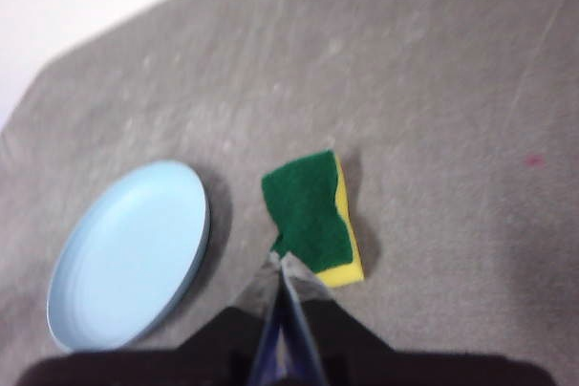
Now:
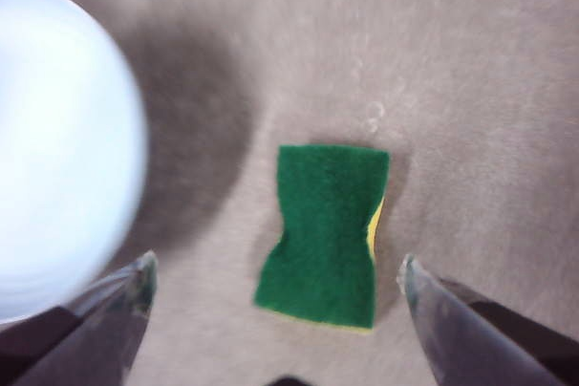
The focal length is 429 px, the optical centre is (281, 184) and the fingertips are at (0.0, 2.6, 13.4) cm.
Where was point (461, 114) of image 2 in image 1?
[384, 119]
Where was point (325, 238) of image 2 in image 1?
[303, 215]
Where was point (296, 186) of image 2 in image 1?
[276, 193]
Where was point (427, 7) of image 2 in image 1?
[343, 75]
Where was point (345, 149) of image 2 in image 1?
[302, 159]
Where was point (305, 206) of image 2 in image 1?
[284, 202]
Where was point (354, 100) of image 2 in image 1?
[313, 143]
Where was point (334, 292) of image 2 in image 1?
[318, 246]
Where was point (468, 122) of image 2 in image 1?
[390, 121]
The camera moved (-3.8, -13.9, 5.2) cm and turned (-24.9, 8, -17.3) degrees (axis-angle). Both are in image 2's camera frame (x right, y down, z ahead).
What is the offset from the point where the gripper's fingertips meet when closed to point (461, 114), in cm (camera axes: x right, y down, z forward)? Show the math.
Same point in image 1: (384, 119)
Lens distortion: small
With the camera's turn undone = (384, 119) rotated by (24.9, -8, 17.3) degrees = (381, -59)
Shift in y = -59 - 114 = -173 px
Pixels from centre = -59 - 184 = -243 px
Depth = (focal length · move down - pixels from centre · move ahead) / shift = (429 · (-13.9) - (-243) · 5.2) / (-173) = (-5963.1 - (-1263.6)) / (-173) = -4699.5 / (-173) = 27.2 cm
Right of the camera = (x - centre x) · depth / focal length = (461 - 281) · 27.2 / 429 = 11.4 cm
Down from the camera = (y - centre y) · depth / focal length = (114 - 184) · 27.2 / 429 = -4.4 cm
From the fingertips = (right, down, depth) - fingertips = (11.4, -4.4, 27.2) - (0.0, 2.6, 13.4) = (11.4, -7.0, 13.8) cm
Between the fingers? no
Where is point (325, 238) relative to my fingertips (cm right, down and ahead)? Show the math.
Same point in image 1: (303, 215)
Lens distortion: small
With the camera's turn undone = (303, 215) rotated by (24.9, -8, 17.3) degrees = (261, 20)
Shift in y = 20 - 238 = -218 px
Pixels from centre = 20 - 184 = -164 px
Depth = (focal length · move down - pixels from centre · move ahead) / shift = (429 · (-13.9) - (-164) · 5.2) / (-218) = (-5963.1 - (-852.8)) / (-218) = -5110.3 / (-218) = 23.4 cm
Right of the camera = (x - centre x) · depth / focal length = (325 - 281) · 23.4 / 429 = 2.4 cm
Down from the camera = (y - centre y) · depth / focal length = (238 - 184) · 23.4 / 429 = 2.9 cm
From the fingertips = (right, down, depth) - fingertips = (2.4, 2.9, 23.4) - (0.0, 2.6, 13.4) = (2.4, 0.3, 10.0) cm
Between the fingers? no
